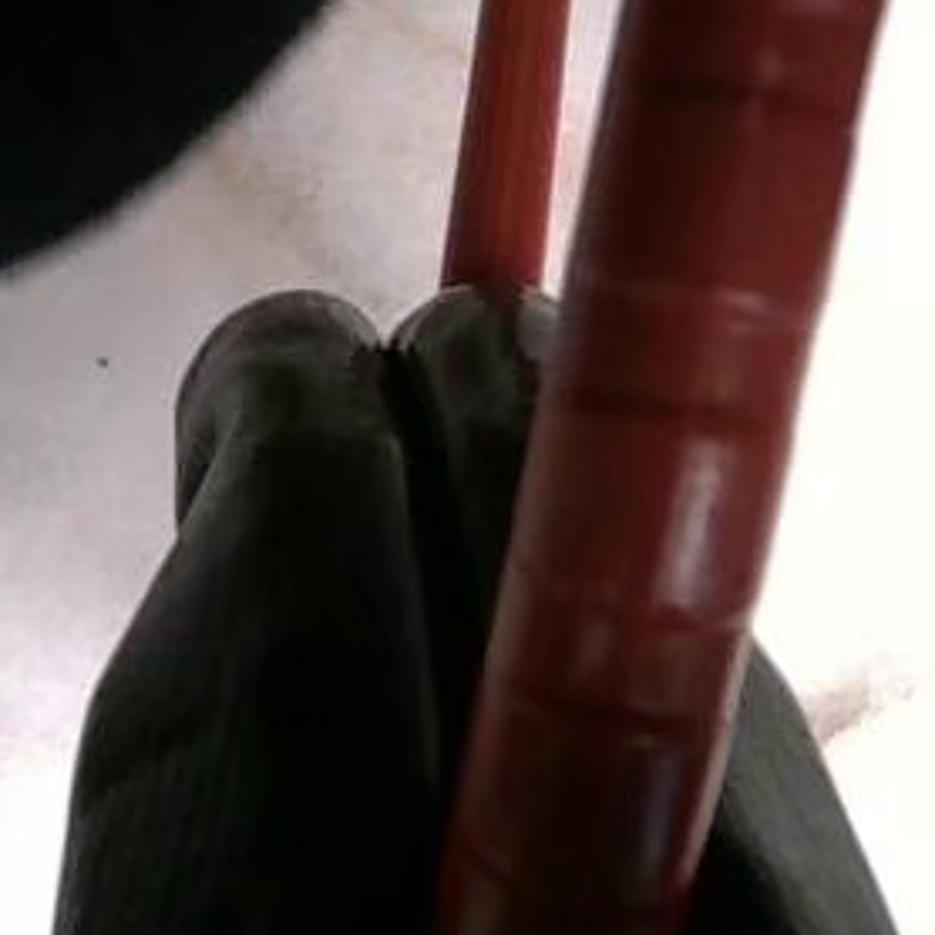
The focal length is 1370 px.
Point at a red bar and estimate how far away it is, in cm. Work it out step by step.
Pixel: (734, 173)
Edges: (565, 266), (819, 319)
Apparent size = √((819 - 565)² + (319 - 266)²) = 259 px
True size ≈ 1.1 cm
Distance from the camera = focal length × true size / apparent size = 1370 × 1.1 / 259 = 5.8 cm
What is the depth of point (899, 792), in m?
0.584
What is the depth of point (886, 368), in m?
0.581
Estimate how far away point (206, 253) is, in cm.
59.6
